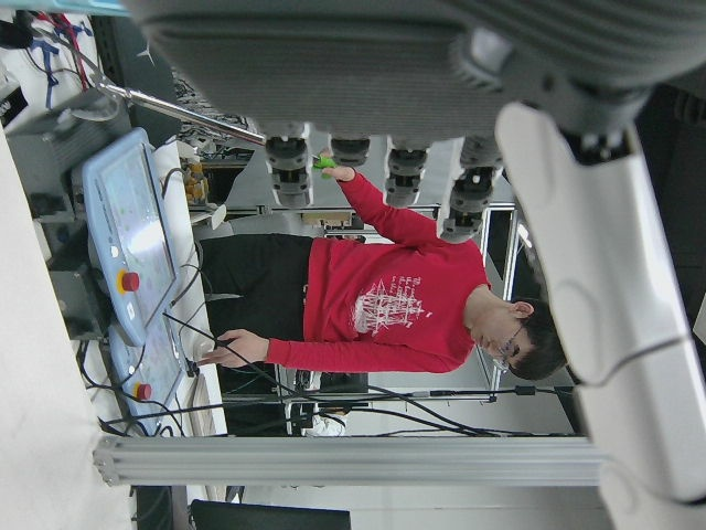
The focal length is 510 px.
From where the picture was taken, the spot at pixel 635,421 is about 9.3 centimetres away.
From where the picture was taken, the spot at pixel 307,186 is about 21.8 centimetres away.
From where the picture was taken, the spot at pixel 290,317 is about 138.4 centimetres away.
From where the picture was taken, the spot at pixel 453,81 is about 8.1 centimetres away.
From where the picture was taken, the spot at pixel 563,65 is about 6.5 centimetres away.
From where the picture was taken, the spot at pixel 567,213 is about 8.0 centimetres away.
